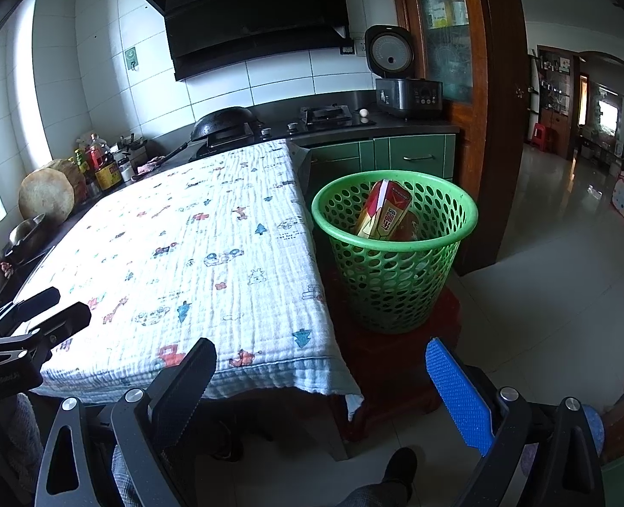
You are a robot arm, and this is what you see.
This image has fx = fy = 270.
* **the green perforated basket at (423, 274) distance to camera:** 36 cm
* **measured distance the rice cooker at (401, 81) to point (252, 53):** 72 cm
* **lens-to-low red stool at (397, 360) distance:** 50 cm
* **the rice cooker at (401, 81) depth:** 88 cm
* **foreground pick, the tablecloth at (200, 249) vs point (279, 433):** the tablecloth at (200, 249)
